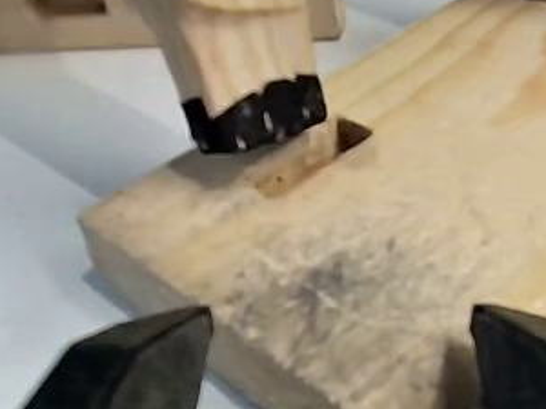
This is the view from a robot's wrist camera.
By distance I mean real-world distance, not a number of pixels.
Point (423, 400) is how far from point (230, 386)?
50mm
Point (106, 351) — depth?
72mm
How far from the camera would you say point (423, 400) is?
94mm
What distance separates point (262, 251) from the camera?
127mm
What margin of depth does point (93, 37) have over point (432, 226)?
146mm
What's the straight distance from point (262, 251) over to point (106, 351)?
59mm
How far away does point (230, 386) sit from the point where this was shot?
127mm
